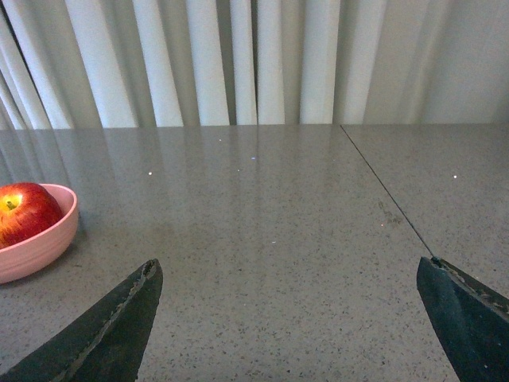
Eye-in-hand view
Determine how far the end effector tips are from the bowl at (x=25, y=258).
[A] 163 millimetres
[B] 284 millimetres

B

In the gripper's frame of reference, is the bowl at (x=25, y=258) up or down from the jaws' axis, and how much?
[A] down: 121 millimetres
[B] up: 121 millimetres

A

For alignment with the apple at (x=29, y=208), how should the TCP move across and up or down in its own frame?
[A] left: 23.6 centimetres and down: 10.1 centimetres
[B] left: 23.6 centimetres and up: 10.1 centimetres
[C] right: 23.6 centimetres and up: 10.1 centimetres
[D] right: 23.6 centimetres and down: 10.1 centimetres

A

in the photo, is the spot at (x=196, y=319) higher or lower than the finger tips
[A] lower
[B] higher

A

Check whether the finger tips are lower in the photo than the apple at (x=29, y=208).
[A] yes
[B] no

A

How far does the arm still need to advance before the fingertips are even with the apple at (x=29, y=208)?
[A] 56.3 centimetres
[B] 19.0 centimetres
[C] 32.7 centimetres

B

